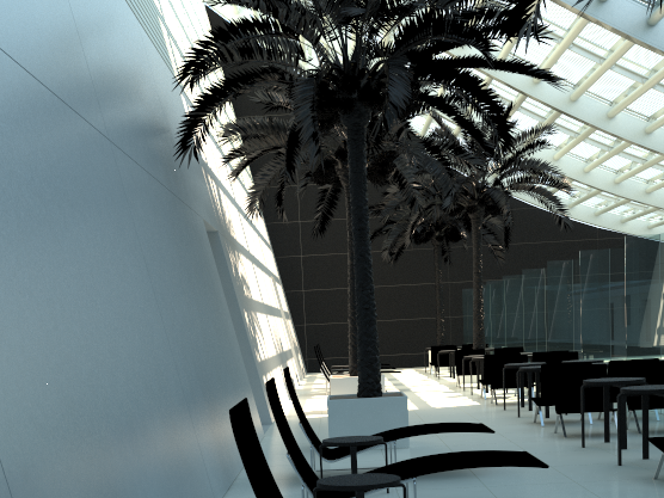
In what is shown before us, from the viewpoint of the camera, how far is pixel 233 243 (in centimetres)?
2010

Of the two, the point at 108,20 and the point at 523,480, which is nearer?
the point at 523,480

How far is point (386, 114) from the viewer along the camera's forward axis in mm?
11622

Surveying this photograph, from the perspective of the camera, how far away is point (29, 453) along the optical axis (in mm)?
4432

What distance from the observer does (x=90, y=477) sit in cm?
526

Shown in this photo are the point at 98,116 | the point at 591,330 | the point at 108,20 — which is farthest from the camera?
the point at 591,330

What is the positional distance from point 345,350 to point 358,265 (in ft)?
81.1

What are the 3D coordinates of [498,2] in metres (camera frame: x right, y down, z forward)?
(1.89, -2.73, 12.80)

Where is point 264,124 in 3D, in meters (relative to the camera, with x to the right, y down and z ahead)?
(-1.18, -2.09, 18.86)

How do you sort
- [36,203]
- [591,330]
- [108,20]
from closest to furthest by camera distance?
[36,203]
[108,20]
[591,330]

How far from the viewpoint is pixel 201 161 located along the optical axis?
18.1m

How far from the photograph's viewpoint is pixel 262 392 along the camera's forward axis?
17208mm

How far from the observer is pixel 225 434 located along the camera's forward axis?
10.9 metres

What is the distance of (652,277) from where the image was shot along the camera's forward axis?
15.7 metres

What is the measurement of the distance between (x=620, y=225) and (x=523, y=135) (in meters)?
12.6

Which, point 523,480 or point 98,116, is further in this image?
point 523,480

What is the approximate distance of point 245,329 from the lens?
1730cm

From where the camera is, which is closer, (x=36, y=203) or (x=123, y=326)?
(x=36, y=203)

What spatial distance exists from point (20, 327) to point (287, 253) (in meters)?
33.3

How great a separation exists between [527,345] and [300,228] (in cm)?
1553

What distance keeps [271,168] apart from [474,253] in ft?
29.8

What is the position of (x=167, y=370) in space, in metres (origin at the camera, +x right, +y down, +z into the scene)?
(-1.36, 0.99, 8.59)

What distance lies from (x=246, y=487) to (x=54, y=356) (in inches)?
200
